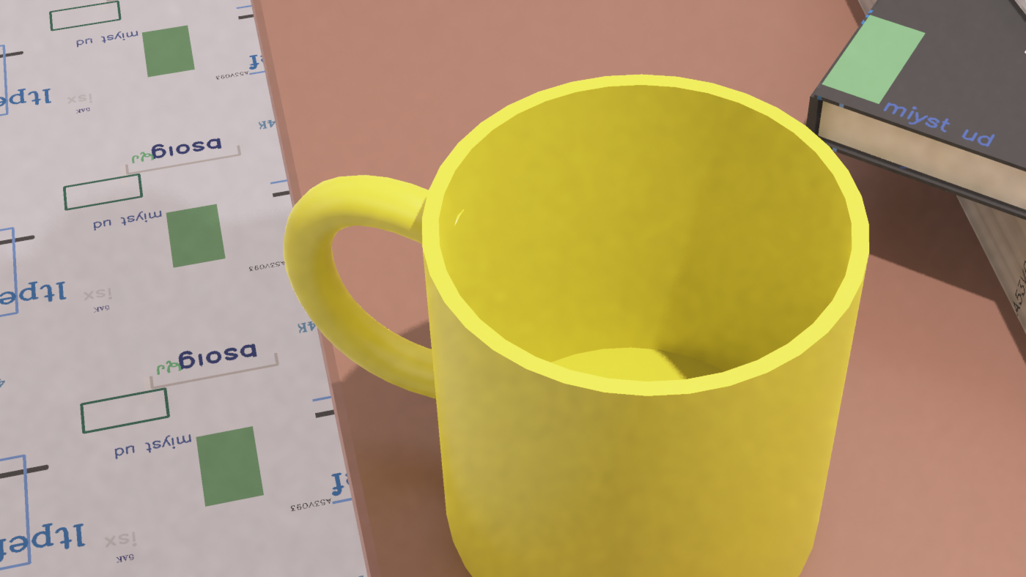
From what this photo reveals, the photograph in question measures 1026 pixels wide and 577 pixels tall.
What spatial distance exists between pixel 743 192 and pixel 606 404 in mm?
77

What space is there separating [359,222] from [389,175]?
0.344ft

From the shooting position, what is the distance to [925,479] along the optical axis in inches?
14.68

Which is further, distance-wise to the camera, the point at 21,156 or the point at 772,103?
the point at 21,156

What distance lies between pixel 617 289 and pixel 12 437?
1.19 metres

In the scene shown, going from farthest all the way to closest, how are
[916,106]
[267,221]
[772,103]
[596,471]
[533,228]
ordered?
[267,221] → [772,103] → [916,106] → [533,228] → [596,471]

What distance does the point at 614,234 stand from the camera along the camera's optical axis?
1.203ft

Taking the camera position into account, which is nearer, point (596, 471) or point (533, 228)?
point (596, 471)

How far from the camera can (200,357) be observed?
60.32 inches

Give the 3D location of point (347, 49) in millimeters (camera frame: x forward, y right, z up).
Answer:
(472, -45, 65)

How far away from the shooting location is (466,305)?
0.30m

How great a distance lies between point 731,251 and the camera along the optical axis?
36.1 centimetres

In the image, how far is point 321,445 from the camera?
1.46 meters

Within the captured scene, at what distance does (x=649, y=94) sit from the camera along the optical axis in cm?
33.8

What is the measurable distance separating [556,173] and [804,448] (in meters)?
0.08

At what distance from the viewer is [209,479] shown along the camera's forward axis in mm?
1443

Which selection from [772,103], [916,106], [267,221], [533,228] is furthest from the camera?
[267,221]

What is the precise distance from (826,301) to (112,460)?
1199 mm

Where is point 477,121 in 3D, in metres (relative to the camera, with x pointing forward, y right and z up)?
(0.452, -0.009, 0.043)

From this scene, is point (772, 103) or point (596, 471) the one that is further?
point (772, 103)

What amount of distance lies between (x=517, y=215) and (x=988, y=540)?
119mm

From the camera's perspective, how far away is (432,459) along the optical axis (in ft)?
1.25

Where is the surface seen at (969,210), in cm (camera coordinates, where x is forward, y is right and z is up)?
(42.3, 11.0, 1.9)
